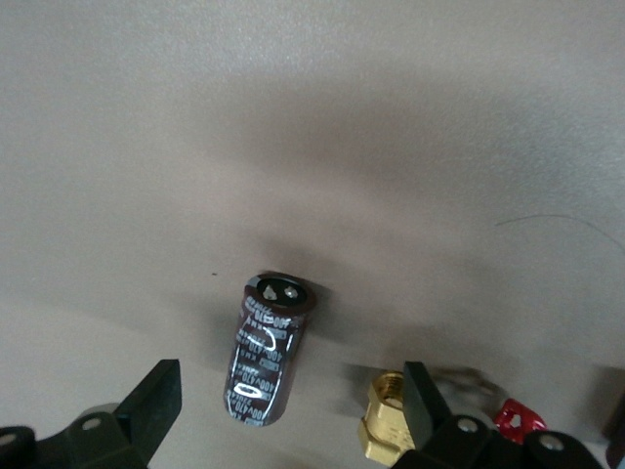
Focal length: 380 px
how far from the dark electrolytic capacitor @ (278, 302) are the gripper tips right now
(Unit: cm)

roughly 4.2 cm

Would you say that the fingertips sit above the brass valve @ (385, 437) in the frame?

yes

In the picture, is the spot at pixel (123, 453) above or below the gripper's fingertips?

below

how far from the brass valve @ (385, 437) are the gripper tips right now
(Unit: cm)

roughly 5.0 cm

